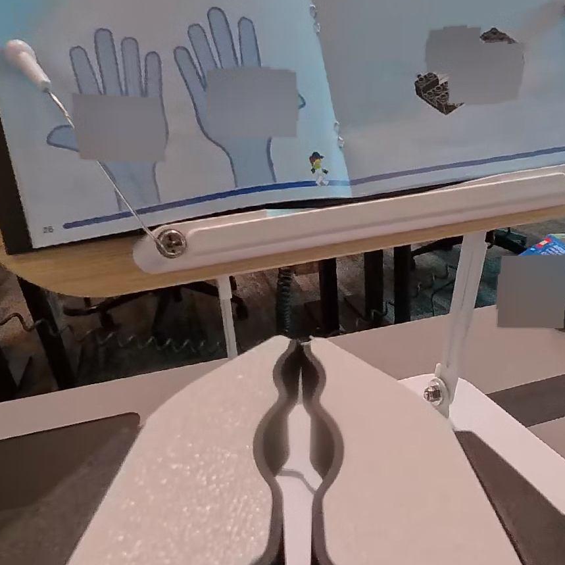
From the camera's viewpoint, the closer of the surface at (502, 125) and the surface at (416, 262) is the surface at (502, 125).
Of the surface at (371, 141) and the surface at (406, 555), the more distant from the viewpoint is the surface at (371, 141).
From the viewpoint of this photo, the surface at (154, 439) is 3.5 inches away.
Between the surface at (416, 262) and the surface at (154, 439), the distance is 110.5 inches.
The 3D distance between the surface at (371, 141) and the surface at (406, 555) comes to 8.3 inches.
